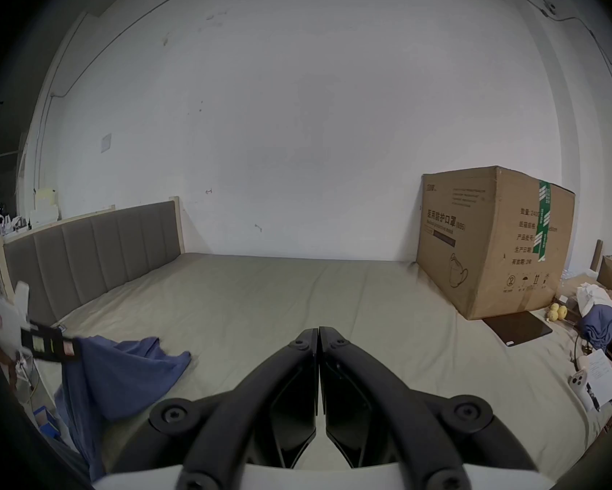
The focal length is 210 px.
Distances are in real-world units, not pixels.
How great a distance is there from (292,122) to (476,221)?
39.22 inches

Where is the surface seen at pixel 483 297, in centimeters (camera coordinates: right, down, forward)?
(56.7, 17.4, 48.4)

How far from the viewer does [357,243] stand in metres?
1.122

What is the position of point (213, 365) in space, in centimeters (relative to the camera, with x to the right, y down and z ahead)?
(-22.6, 28.6, 41.1)

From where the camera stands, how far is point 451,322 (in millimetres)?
516

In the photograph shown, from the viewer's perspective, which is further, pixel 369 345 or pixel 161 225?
pixel 161 225

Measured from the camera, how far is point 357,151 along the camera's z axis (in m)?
0.992

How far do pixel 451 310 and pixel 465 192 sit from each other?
42.6 cm

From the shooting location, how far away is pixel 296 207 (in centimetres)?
112.2

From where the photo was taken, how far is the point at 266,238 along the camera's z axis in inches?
47.10

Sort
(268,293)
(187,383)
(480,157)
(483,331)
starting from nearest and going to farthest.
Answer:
(187,383), (483,331), (268,293), (480,157)

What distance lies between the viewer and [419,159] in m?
0.947

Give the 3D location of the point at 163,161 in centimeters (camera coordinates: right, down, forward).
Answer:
(-102.4, -57.9, 116.8)

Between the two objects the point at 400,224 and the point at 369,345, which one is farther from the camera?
the point at 400,224

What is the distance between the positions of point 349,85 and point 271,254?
3.535 ft

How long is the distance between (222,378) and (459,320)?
0.699m

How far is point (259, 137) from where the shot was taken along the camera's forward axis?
3.431 ft

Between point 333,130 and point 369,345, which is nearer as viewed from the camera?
point 369,345

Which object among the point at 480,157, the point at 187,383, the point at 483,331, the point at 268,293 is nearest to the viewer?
the point at 187,383

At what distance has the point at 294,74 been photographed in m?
0.915

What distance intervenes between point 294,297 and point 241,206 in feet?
2.252

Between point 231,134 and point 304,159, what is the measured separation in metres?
0.476

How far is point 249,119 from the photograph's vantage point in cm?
102.6
